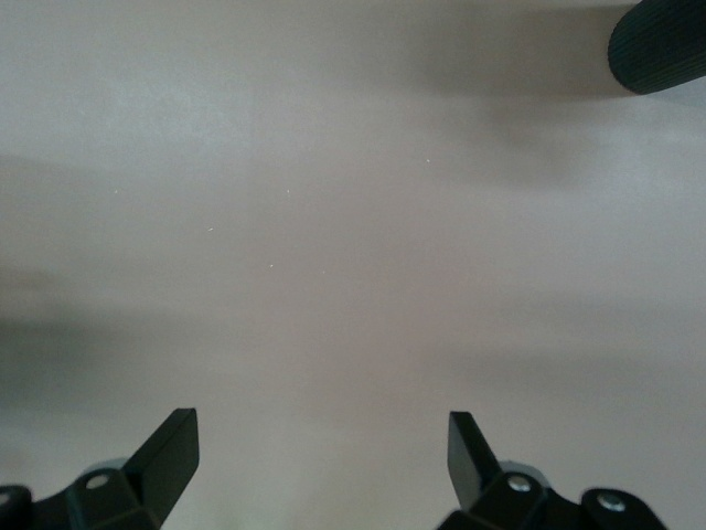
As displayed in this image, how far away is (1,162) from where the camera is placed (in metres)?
0.547

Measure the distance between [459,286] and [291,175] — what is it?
24.9 centimetres

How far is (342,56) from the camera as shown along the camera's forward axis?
19.41 inches

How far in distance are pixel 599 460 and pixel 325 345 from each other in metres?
0.395

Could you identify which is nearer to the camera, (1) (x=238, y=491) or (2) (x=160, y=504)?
(2) (x=160, y=504)

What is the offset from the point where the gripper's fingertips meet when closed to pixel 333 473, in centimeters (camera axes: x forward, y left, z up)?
(43.2, 2.0, -23.0)

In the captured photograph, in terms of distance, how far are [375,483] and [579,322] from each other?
13.73 inches

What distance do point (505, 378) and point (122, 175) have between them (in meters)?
0.555

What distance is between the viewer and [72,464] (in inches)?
24.63

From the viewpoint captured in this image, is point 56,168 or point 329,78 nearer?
point 329,78

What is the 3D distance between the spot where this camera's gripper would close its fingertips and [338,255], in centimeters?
38.1

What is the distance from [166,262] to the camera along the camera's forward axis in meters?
0.556

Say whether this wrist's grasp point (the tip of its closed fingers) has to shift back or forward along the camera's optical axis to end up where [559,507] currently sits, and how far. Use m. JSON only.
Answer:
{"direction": "back", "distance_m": 0.061}

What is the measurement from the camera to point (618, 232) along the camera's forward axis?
0.507m

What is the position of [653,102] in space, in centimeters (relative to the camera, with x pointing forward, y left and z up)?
(47.8, -33.7, 18.6)

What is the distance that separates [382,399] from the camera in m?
0.570

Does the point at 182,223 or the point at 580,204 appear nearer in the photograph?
the point at 580,204

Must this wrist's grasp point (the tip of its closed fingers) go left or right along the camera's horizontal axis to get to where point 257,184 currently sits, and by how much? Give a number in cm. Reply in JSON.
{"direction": "left", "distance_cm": 11.1}

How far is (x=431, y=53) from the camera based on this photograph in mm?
485

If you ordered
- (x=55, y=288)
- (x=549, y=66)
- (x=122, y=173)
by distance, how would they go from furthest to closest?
(x=55, y=288) > (x=122, y=173) > (x=549, y=66)

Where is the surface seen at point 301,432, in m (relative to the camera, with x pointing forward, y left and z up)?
(0.588, 0.075, -0.229)

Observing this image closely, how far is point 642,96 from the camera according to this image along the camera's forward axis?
478mm

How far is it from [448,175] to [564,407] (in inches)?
13.30

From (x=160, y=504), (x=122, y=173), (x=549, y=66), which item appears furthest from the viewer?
(x=122, y=173)

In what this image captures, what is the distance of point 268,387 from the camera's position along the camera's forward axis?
0.579 metres

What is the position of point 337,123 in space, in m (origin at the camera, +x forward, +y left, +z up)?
(0.507, 0.022, 0.171)

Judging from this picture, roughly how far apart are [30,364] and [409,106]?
2.055 ft
